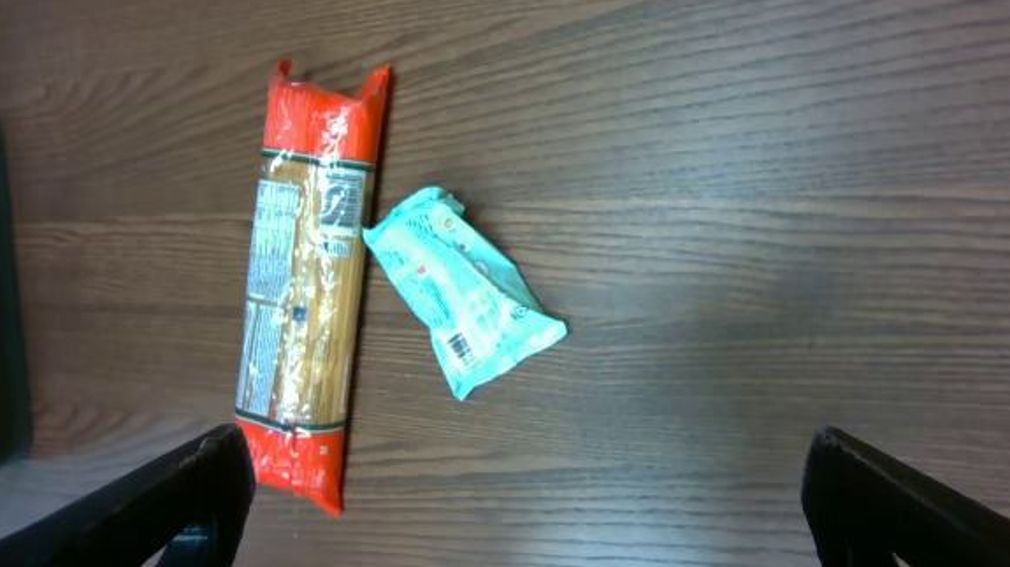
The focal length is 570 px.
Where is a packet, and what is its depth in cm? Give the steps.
Position in the image: (457, 283)
Edge pixels: (410, 198), (513, 366)
Span in the image = sqrt((513 - 410)^2 + (366 - 198)^2) = 197 px
Real span ≈ 12.5 cm
Distance = focal length * real span / span in the image = 570 * 12.5 / 197 = 36.2 cm
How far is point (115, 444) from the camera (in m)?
0.483
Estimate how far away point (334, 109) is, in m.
0.367
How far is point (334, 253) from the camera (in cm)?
37.6
